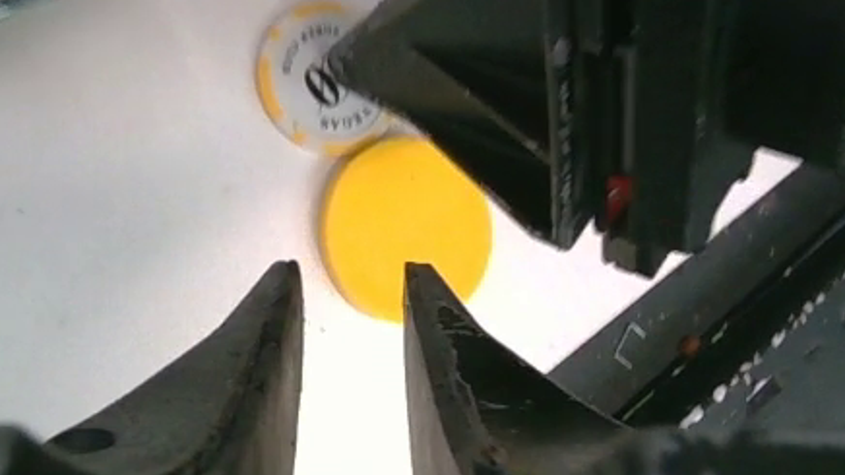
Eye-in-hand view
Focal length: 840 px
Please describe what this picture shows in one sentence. Dark gripper fingers are positioned over a pale surface that holds a plain yellow disc and a white and yellow disc with printed lettering, while another black mechanical part extends in from the upper right.
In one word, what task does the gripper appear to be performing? Grasping
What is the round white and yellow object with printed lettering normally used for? It appears to be a poker chip, which is normally used for placing bets in games.
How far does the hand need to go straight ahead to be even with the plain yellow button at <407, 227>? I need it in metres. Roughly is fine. 0.05
